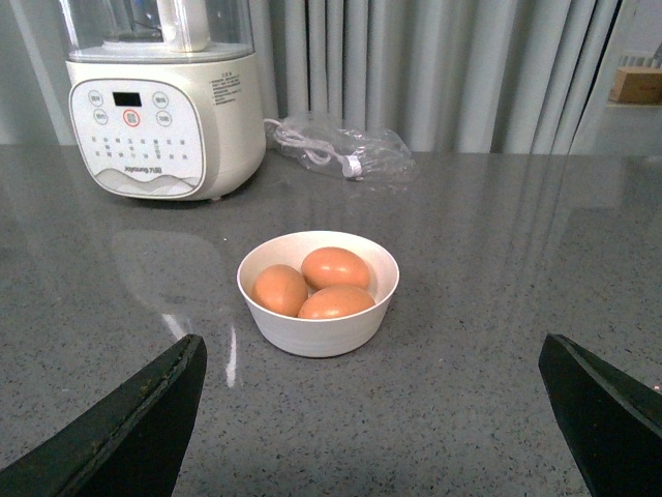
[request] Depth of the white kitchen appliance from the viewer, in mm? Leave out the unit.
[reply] 426
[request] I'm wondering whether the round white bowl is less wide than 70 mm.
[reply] no
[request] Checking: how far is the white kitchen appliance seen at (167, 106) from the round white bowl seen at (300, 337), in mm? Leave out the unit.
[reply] 300
